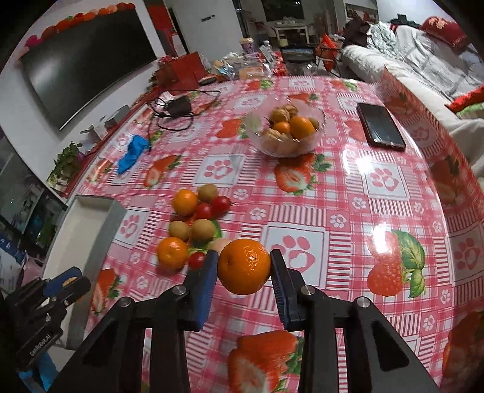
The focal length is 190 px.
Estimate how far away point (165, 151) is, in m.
0.364
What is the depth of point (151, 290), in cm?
19.6
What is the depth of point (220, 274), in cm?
10.5
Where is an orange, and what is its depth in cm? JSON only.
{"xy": [244, 266], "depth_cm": 9.9}
